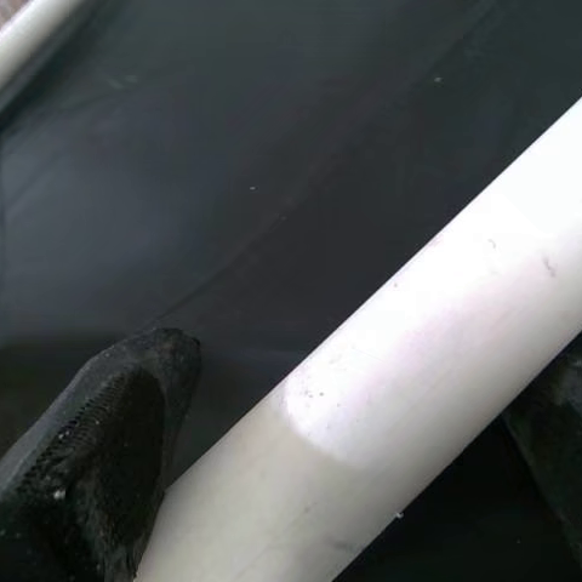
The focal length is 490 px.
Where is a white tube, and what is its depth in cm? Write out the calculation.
Location: (429, 315)
Edges: (398, 271), (516, 394)
Span in the image = √((516 - 398)² + (394 - 271)²) = 170 px
Actual span ≈ 2.8 cm
Distance = focal length × actual span / span in the image = 490 × 2.8 / 170 = 8.1 cm
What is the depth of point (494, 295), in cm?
7.6
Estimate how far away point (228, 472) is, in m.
0.080
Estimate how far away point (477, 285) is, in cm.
7.7
